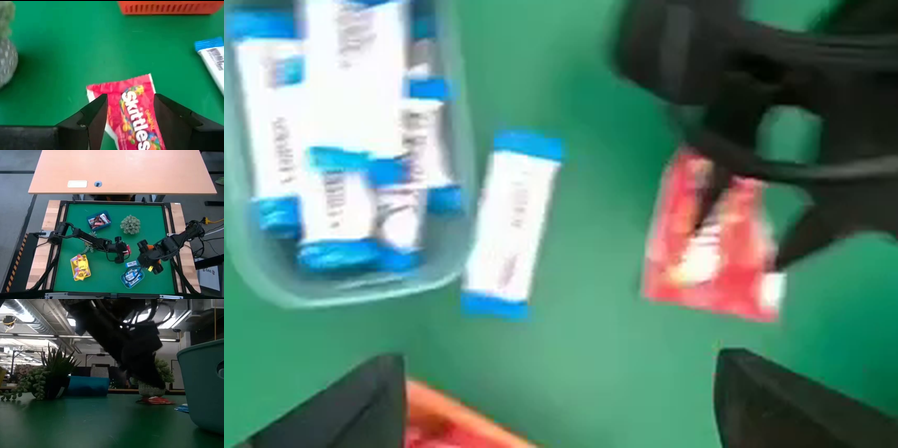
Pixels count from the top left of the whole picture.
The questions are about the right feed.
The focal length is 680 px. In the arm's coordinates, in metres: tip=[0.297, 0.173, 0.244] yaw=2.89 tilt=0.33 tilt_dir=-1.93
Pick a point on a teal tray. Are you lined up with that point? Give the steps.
Teal tray: pixel (327, 103)
Where the gripper would land: (494, 301)
Gap right in the picture ≈ -0.076 m
Gap up in the picture ≈ 0.092 m
Picture right, in the arm's axes = (cos(yaw), sin(yaw)) = (cos(2.89), sin(2.89)) = (-0.969, 0.249)
Picture up, in the arm's axes = (-sin(yaw), cos(yaw)) = (-0.249, -0.969)
Move = gap right · picture right + gap up · picture up = -0.076 · (-0.969, 0.249) + 0.092 · (-0.249, -0.969) = (0.051, -0.108) m
Goal = tip + move = (0.297, 0.173) + (0.051, -0.108) = (0.348, 0.065) m
Distance to move = √(0.051² + (-0.108)²) = 0.119 m
Lined up (within 0.02 m)? 0.119 ≥ 0.02, so no
